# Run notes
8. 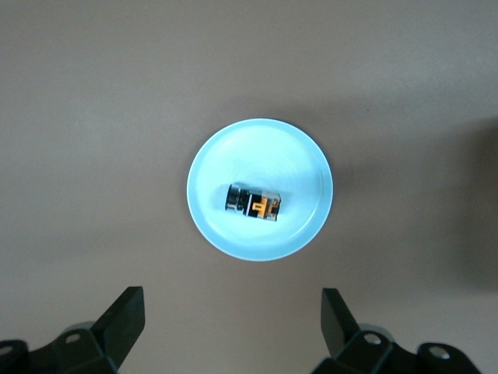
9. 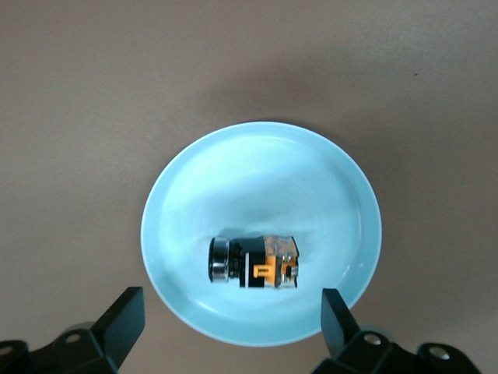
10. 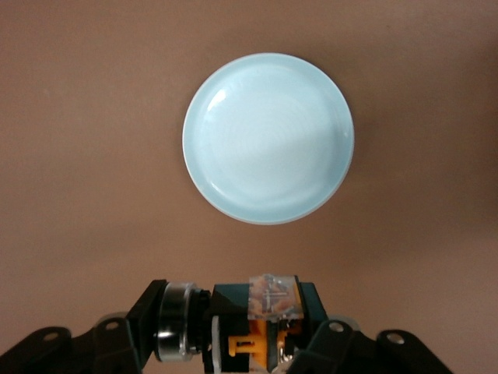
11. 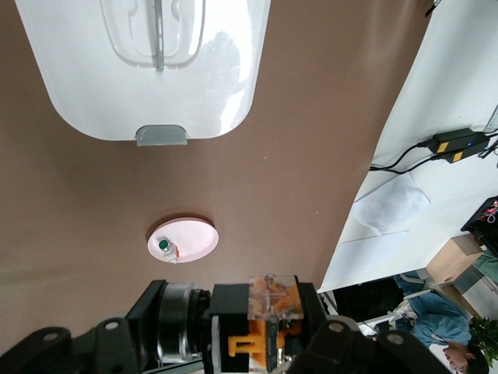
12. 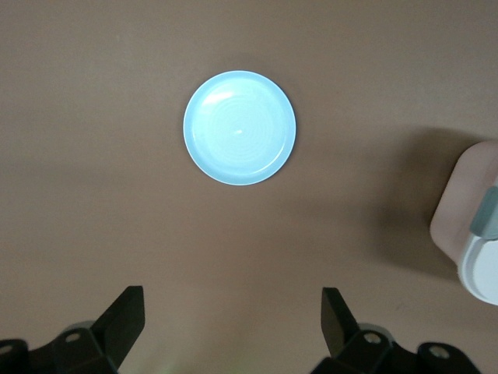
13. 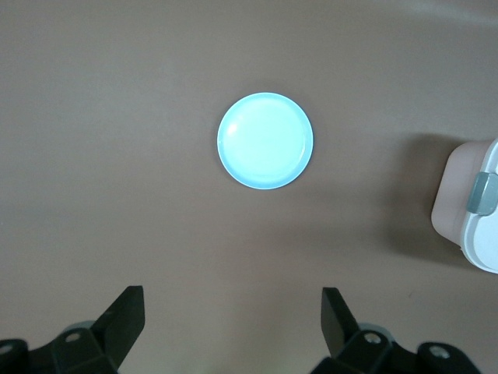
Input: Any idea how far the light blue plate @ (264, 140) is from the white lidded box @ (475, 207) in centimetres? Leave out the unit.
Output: 36.8
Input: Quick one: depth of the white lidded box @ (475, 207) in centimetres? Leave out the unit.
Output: 46.3
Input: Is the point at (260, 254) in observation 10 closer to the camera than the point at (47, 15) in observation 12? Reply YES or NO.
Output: YES
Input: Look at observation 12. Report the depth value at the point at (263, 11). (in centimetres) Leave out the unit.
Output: 46.7
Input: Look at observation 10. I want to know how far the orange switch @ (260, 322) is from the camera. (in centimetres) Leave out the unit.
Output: 12.2
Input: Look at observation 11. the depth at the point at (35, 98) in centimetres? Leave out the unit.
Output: 46.6
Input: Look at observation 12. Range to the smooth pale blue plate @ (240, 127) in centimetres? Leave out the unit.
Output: 50.7
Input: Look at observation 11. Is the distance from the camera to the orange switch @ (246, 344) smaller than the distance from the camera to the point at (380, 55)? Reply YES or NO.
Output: YES
